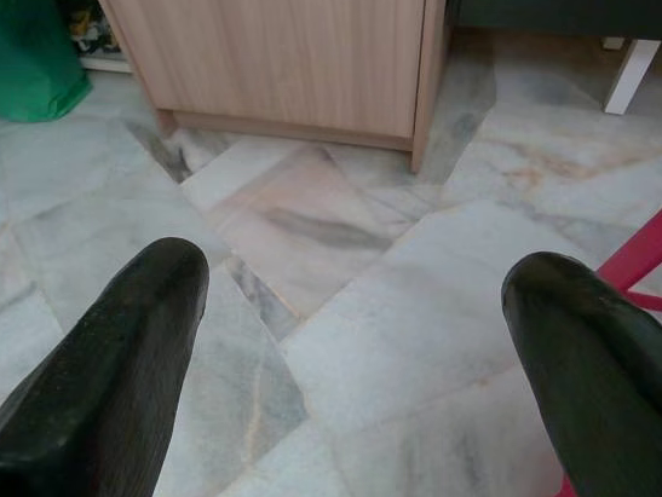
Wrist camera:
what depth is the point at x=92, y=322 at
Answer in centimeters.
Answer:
The depth is 6.9 centimeters.
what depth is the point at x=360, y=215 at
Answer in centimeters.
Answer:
The depth is 93.5 centimeters.
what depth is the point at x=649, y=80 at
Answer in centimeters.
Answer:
The depth is 110.4 centimeters.
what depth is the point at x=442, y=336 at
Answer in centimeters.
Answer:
The depth is 78.1 centimeters.
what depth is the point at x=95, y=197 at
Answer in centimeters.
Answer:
The depth is 101.0 centimeters.
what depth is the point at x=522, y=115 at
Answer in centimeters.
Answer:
The depth is 106.5 centimeters.
